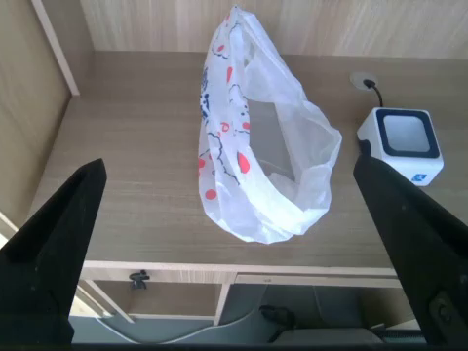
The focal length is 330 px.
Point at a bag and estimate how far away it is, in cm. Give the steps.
Position in the image: (269, 150)
Endpoints: (202, 123), (333, 127)
Size in the image = √((333 - 202)² + (127 - 123)²) = 131 px
Physical size ≈ 19.8 cm
Depth = focal length × physical size / size in the image = 330 × 19.8 / 131 = 49.9 cm
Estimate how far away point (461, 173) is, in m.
0.544
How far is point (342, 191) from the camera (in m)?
0.522
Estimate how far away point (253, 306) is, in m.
1.102
